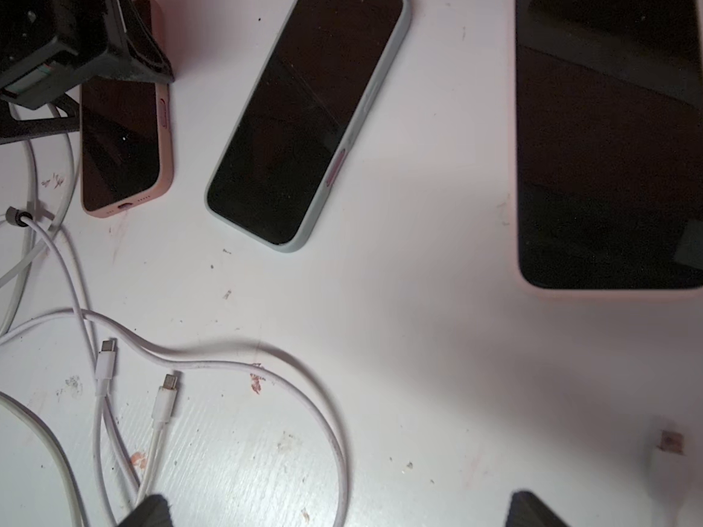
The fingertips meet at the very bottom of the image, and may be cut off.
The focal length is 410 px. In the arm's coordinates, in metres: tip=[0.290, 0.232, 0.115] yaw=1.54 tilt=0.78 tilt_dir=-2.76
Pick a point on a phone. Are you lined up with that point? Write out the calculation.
Phone: pixel (326, 68)
Where the gripper would land, going straight down: (418, 456)
Offset right in the image ≈ -0.041 m
Offset up in the image ≈ 0.197 m
Image right, in the arm's axes = (cos(yaw), sin(yaw)) = (cos(1.54), sin(1.54)) = (0.031, 1.000)
Image up, in the arm's axes = (-sin(yaw), cos(yaw)) = (-1.000, 0.031)
Move = offset right * image right + offset up * image up = -0.041 * (0.031, 1.000) + 0.197 * (-1.000, 0.031) = (-0.198, -0.035) m
Goal = tip + move = (0.290, 0.232) + (-0.198, -0.035) = (0.092, 0.197) m
Length of the move = sqrt((-0.198)^2 + (-0.035)^2) = 0.201 m
Lined up (within 0.02 m)? 0.201 >= 0.02, so no
